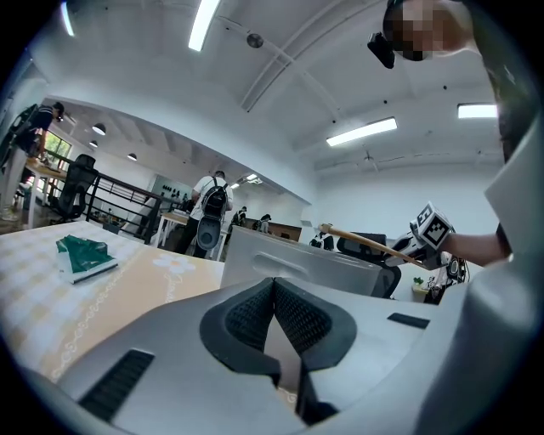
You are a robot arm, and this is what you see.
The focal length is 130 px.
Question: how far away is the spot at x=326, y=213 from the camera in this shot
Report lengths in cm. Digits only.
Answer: 355.6

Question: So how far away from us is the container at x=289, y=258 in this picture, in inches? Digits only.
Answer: 6.4

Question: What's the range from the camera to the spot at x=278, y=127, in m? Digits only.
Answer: 2.948

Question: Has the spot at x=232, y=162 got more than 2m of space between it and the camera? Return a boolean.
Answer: true

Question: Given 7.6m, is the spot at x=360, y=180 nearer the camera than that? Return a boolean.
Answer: true

